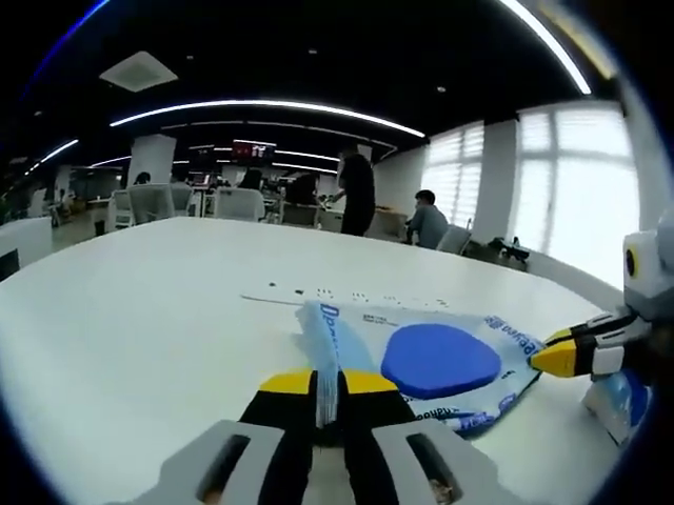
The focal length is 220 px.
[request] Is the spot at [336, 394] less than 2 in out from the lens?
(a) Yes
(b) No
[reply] (b)
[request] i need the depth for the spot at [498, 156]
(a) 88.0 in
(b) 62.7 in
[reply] (a)
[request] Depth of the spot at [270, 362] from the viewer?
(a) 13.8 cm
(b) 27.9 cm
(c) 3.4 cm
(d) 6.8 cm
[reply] (a)
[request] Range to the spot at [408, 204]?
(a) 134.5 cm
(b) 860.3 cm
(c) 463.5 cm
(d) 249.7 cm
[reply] (c)
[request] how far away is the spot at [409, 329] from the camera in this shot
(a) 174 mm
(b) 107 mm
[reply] (a)
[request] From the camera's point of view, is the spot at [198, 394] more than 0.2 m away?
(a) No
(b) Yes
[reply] (a)
